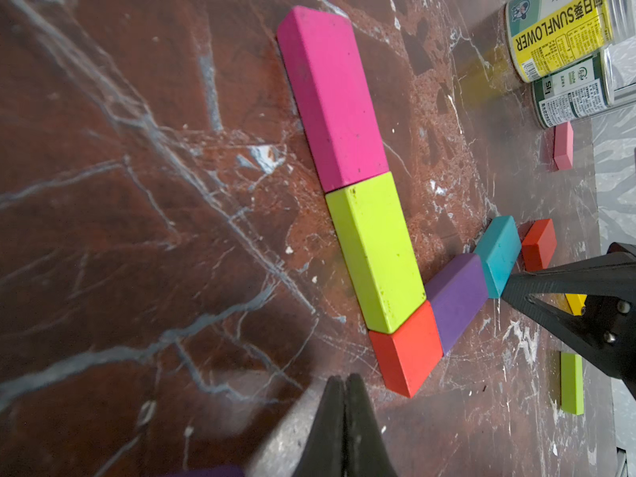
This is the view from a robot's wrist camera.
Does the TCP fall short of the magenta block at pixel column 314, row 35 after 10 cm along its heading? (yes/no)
No.
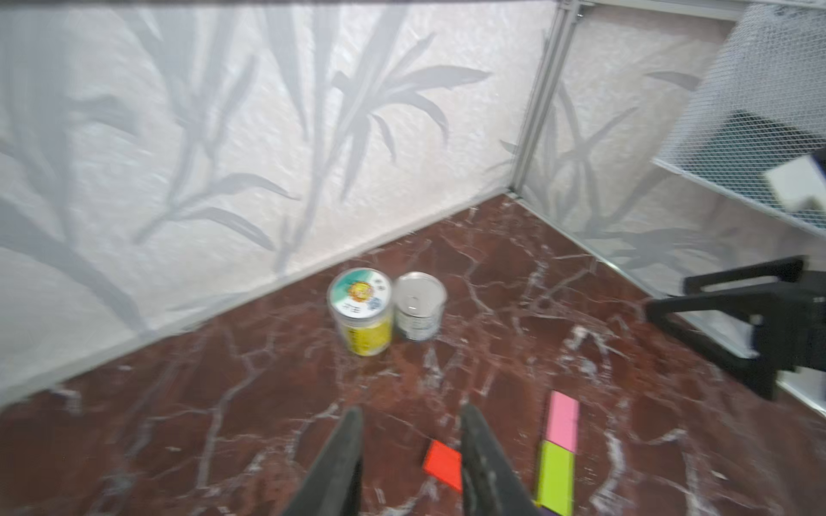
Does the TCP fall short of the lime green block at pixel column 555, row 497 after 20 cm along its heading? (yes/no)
No.
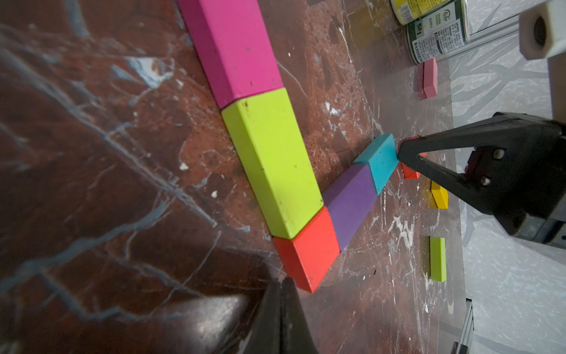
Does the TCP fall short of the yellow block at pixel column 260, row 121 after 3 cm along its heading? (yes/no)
No.
